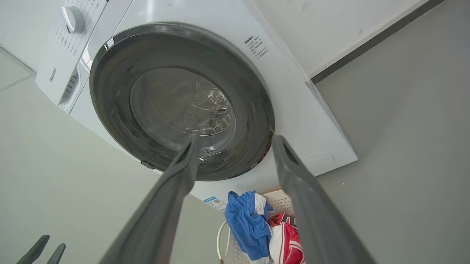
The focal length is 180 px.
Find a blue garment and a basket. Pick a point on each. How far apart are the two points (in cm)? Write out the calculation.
Blue garment: at (247, 223), depth ≈ 57.5 cm
Basket: at (278, 199), depth ≈ 57.8 cm
Offset in the image plane ≈ 12.4 cm
Depth offset = 57.8 - 57.5 = 0.3 cm
Total distance = √(offset in the image plane² + depth offset²) = √(12.4² + 0.3²) = 12.4 cm
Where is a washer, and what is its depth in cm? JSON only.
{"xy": [165, 70], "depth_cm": 44.1}
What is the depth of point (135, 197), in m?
1.25
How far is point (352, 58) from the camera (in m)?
0.91
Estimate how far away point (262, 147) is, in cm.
48.5
